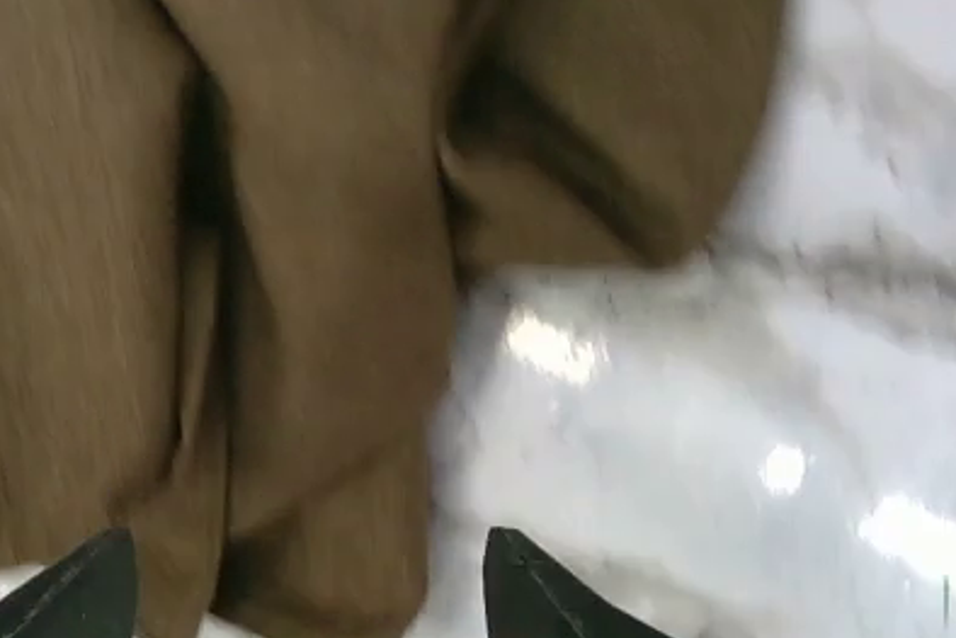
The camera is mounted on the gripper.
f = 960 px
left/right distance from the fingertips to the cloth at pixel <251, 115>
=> Just about 1.5 cm to the left.
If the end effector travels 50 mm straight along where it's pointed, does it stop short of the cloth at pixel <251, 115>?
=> yes
